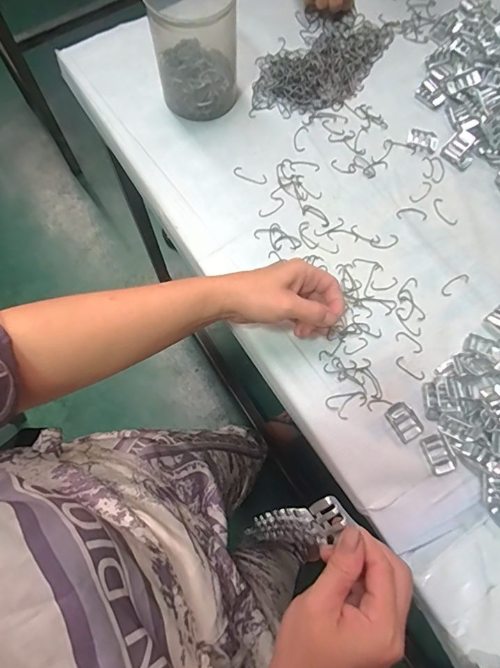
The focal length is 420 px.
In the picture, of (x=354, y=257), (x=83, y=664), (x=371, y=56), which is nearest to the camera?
(x=83, y=664)

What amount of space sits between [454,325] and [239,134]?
0.36m

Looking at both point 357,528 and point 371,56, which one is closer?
point 357,528

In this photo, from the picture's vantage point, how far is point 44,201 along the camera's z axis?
1470 mm

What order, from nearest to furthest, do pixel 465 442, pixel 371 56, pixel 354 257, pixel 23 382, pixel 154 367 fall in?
pixel 23 382 < pixel 465 442 < pixel 354 257 < pixel 371 56 < pixel 154 367

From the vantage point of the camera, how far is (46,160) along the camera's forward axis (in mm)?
1507

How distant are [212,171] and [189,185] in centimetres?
3.5

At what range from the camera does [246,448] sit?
2.284ft

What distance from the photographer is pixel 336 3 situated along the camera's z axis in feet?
1.89

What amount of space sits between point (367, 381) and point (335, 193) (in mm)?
238

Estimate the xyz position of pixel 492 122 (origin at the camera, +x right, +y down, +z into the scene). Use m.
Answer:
(0.301, -0.263, 0.521)

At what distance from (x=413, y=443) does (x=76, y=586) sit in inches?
13.25

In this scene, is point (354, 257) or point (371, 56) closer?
point (354, 257)

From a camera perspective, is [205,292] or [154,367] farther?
[154,367]

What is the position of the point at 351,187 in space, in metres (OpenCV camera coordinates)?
(0.127, -0.184, 0.526)

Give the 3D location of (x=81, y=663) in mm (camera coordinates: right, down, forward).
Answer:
(-77, 149, 190)

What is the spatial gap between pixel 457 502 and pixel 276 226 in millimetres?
353

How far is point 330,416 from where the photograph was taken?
0.43 m

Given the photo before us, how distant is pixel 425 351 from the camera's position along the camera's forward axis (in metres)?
0.46

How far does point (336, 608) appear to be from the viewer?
0.26m

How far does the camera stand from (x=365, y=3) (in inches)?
24.45

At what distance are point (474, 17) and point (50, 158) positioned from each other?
1.38 metres

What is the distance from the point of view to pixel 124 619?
22.1 centimetres
